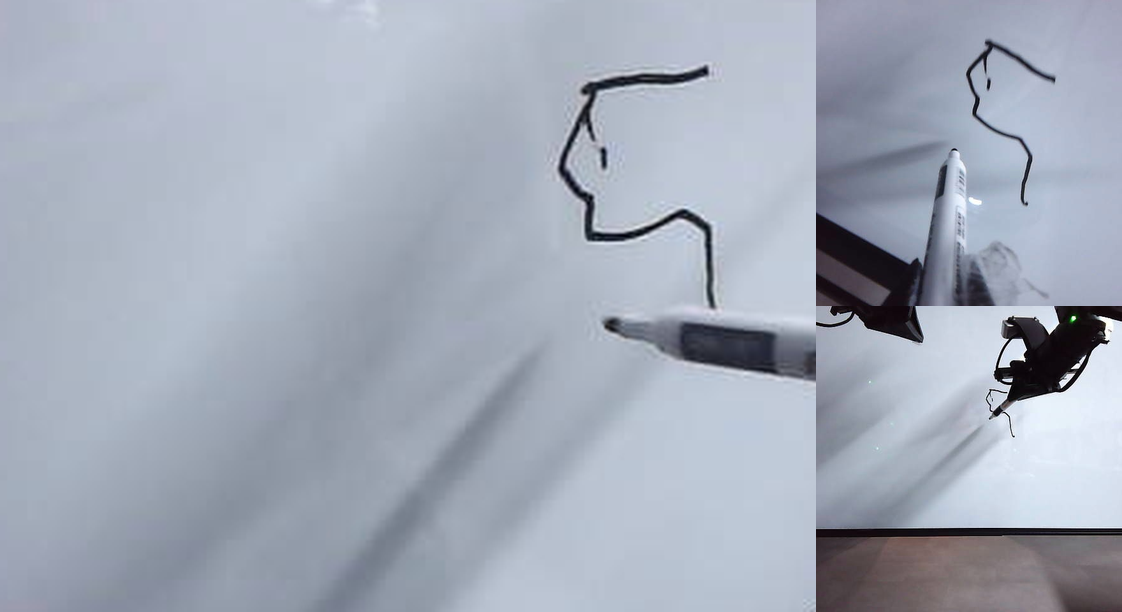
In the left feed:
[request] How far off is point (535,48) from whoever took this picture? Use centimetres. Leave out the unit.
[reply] 28.1
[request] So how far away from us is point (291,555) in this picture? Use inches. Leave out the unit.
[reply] 13.3
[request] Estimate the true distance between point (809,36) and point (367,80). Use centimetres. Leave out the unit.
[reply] 13.6
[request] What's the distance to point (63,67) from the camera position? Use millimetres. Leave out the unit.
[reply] 236
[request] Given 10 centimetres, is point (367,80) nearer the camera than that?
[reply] no
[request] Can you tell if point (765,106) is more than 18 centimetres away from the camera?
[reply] yes
